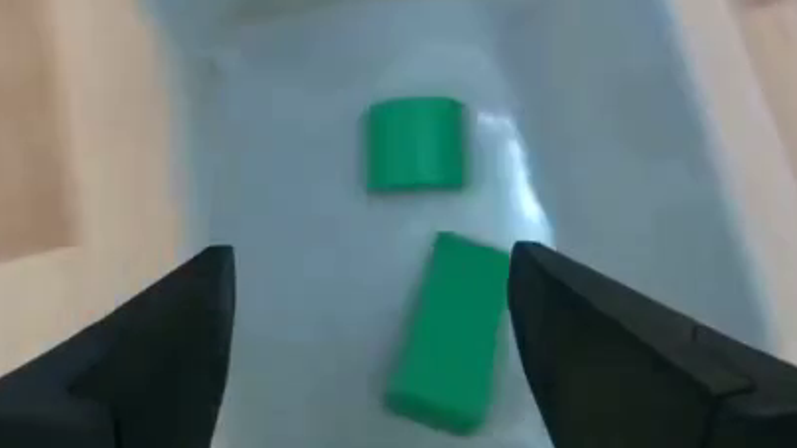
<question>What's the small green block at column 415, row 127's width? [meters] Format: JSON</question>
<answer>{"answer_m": 0.034}</answer>
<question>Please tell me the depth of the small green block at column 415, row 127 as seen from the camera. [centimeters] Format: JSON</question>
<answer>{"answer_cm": 21.0}</answer>
